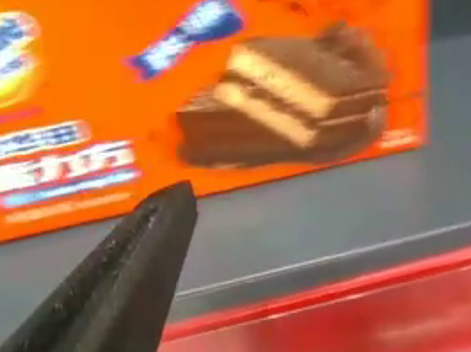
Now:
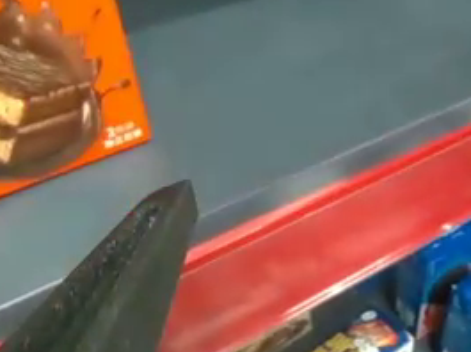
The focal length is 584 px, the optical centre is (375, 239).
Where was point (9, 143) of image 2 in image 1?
[313, 132]
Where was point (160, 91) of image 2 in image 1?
[435, 103]
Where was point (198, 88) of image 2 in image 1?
[469, 105]
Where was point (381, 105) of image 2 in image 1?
out of view
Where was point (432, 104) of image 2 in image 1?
out of view
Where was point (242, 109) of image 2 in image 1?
out of view
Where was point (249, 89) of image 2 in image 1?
out of view
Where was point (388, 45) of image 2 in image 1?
out of view
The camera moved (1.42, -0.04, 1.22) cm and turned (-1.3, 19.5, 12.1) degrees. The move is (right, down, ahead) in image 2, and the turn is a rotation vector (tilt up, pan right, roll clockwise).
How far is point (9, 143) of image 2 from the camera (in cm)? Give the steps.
In image 1: (313, 132)
Lens distortion: small
Corrected for the turn = (313, 132) rotated by (1.3, -19.5, -12.1) degrees = (70, 146)
Shift in x = 70 - 9 = 61 px
Pixels from centre = 70 - 375 = -305 px
Depth = (focal length × move right - pixels from centre × move ahead) / shift = (584 × 1.42 - (-305) × 1.22) / 61 = (829.28 - (-372.1)) / 61 = 1201.38 / 61 = 19.7 cm
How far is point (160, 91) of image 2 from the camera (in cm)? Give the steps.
In image 1: (435, 103)
Lens distortion: small
Corrected for the turn = (435, 103) rotated by (1.3, -19.5, -12.1) degrees = (202, 96)
Shift in x = 202 - 160 = 42 px
Pixels from centre = 202 - 375 = -173 px
Depth = (focal length × move right - pixels from centre × move ahead) / shift = (584 × 1.42 - (-173) × 1.22) / 42 = (829.28 - (-211.06)) / 42 = 1040.34 / 42 = 24.8 cm
